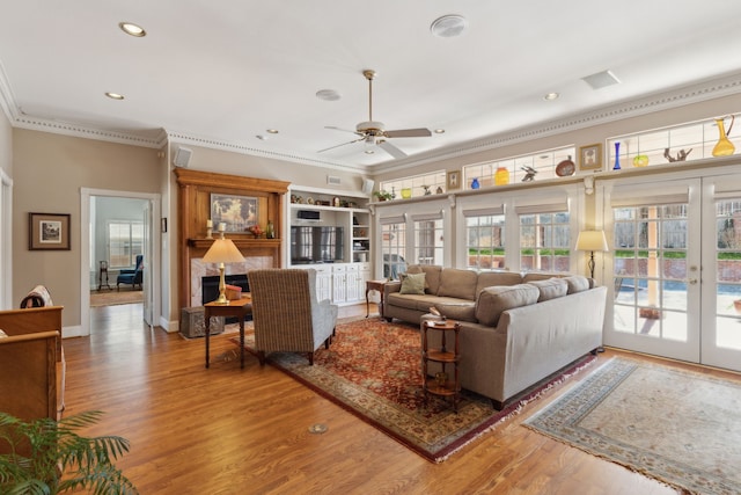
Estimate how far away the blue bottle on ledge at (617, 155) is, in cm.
431.6
